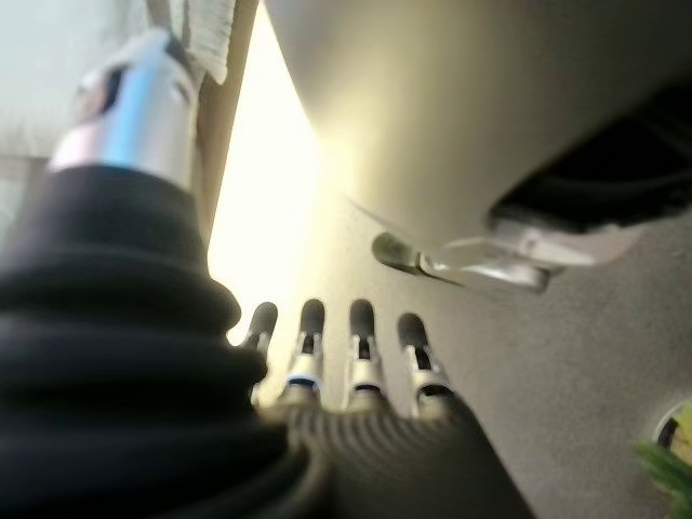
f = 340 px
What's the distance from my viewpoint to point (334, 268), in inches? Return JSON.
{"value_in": 24.5}
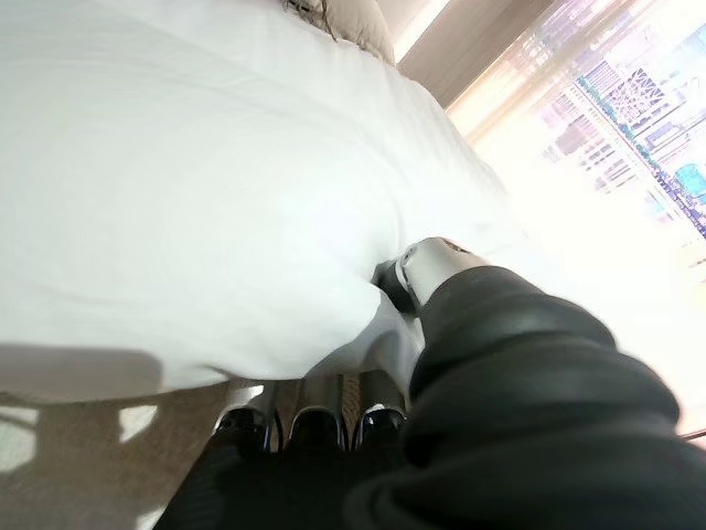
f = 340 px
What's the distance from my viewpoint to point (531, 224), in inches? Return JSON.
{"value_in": 116.7}
